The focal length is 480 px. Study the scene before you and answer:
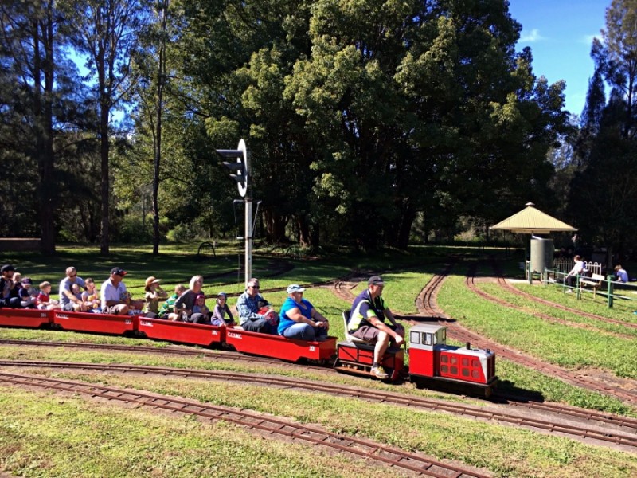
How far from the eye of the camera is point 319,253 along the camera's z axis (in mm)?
35219

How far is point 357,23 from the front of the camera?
29109 mm

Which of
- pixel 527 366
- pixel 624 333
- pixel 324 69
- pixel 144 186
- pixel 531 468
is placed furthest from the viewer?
pixel 144 186

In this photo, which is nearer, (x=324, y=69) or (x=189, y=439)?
(x=189, y=439)

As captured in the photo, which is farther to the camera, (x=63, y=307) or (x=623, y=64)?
(x=623, y=64)

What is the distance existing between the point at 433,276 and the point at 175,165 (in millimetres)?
26263

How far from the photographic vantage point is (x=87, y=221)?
193 ft

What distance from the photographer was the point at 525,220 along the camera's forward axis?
2266 cm

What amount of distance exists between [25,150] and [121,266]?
11413mm

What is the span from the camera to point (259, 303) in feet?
32.9

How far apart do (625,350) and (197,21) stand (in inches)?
1408

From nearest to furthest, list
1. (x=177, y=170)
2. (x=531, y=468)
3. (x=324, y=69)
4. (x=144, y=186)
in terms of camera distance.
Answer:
(x=531, y=468), (x=324, y=69), (x=177, y=170), (x=144, y=186)

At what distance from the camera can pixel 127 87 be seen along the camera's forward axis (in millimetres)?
36469

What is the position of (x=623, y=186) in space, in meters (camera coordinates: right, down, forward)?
(21.42, -3.67, 33.59)

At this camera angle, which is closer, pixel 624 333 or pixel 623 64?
pixel 624 333

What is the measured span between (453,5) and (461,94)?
613 centimetres

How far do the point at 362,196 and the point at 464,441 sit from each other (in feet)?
74.7

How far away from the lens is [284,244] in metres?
39.4

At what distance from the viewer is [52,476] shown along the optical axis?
4559 millimetres

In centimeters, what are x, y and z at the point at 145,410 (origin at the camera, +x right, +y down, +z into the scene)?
(-235, 233, 649)

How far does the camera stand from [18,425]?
571 cm

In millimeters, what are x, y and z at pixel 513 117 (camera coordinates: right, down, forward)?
(10819, -6721, 26438)

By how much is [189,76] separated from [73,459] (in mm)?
36800
